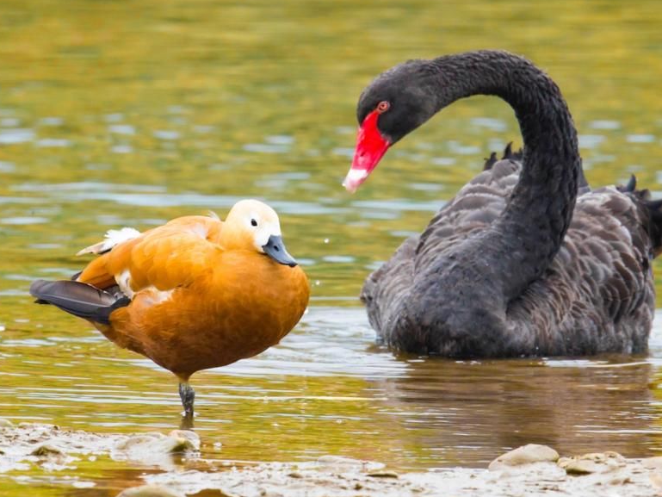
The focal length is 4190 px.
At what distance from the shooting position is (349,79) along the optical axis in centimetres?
3890

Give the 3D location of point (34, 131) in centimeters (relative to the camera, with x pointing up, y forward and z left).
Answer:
(96, 3423, 242)

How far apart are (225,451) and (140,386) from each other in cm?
330

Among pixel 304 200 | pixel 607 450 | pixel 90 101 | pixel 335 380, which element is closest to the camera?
pixel 607 450

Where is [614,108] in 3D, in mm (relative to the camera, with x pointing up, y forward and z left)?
(1222, 36676, -2482)

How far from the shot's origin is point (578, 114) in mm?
36273

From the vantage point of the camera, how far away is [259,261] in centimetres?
1576

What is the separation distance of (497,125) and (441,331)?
1498cm

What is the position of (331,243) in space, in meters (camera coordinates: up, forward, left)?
(0.03, 26.80, 0.00)

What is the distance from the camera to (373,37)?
44.0 m

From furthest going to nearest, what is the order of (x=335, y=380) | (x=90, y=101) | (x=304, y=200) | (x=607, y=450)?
(x=90, y=101), (x=304, y=200), (x=335, y=380), (x=607, y=450)

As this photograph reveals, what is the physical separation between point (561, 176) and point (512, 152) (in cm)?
323

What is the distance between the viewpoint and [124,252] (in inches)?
667

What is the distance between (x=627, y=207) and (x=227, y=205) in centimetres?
449

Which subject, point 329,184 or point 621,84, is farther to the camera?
point 621,84

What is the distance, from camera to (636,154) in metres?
32.6

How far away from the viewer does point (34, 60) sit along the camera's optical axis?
41.7 metres

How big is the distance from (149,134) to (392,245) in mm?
7194

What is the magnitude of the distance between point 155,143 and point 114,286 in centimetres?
1592

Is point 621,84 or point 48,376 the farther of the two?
point 621,84

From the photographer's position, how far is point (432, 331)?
21.5 m

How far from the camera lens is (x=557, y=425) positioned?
17.9 meters

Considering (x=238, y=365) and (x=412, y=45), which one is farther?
(x=412, y=45)
